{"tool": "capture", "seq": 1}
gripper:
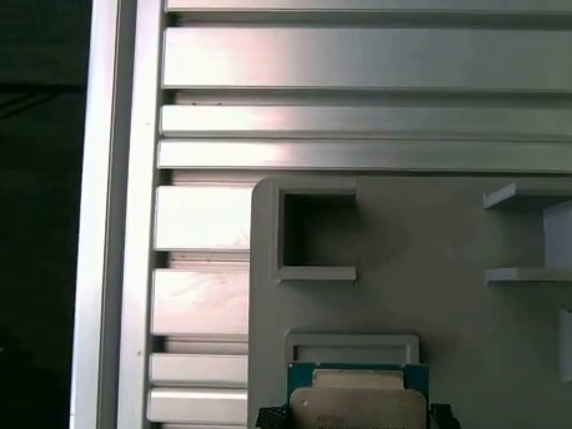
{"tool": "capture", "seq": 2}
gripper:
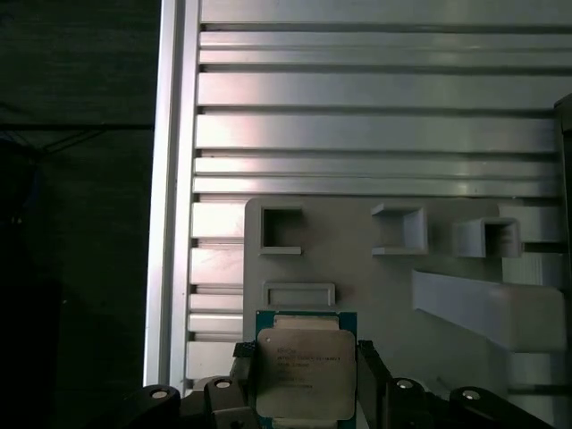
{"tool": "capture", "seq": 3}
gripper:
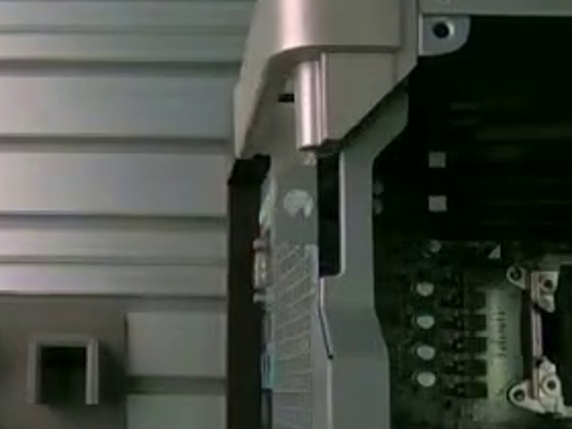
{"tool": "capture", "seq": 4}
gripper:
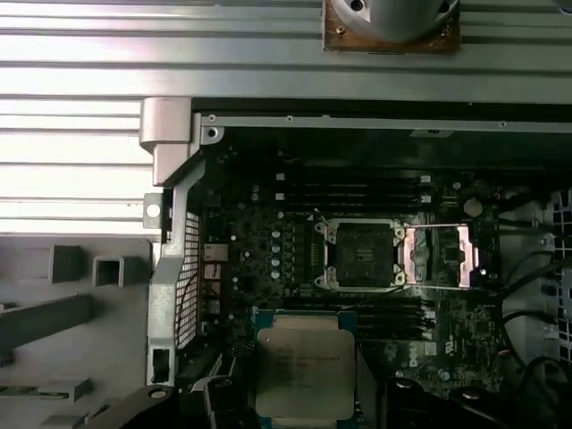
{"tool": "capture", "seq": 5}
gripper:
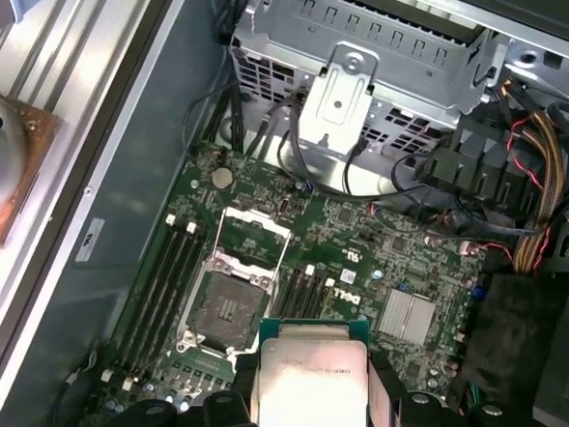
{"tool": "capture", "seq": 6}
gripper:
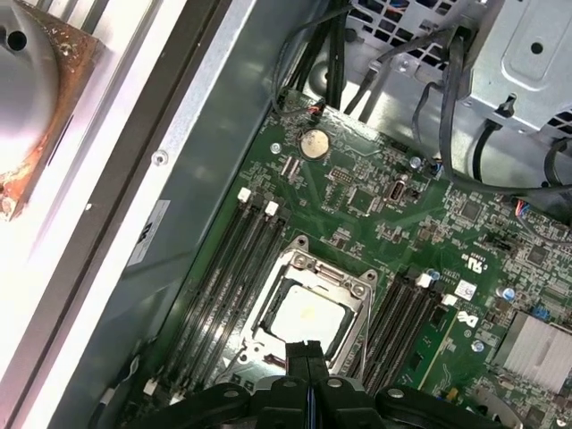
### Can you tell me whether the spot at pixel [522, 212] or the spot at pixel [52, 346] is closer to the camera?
The spot at pixel [52, 346].

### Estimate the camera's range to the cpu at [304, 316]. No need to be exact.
Roughly 25cm.

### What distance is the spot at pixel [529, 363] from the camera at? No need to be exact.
Its depth is about 24cm.

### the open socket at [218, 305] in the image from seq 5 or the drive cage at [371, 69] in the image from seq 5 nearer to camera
It looks like the drive cage is nearer.

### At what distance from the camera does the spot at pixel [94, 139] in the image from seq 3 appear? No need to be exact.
40cm from the camera.

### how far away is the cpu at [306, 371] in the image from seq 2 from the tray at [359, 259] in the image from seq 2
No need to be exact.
16cm or so.

